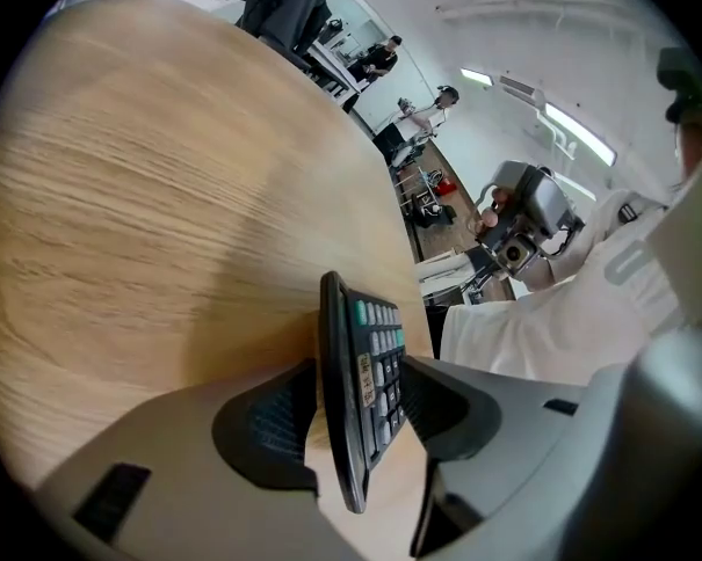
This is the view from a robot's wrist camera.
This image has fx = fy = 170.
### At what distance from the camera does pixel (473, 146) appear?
Estimated at 121.5 inches.

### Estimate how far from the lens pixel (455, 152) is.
I'd say 132.7 inches.

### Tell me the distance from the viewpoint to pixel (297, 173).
5.8 inches from the camera.

